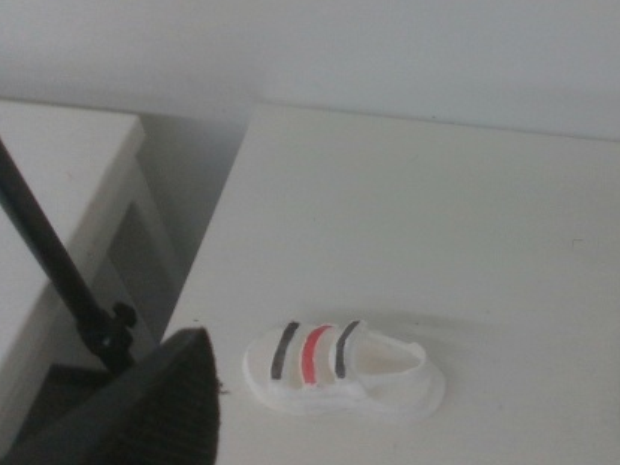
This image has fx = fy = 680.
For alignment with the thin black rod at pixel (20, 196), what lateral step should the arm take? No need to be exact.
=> 23 centimeters to the left.
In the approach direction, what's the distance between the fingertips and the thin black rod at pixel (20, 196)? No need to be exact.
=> Approximately 27 centimeters.
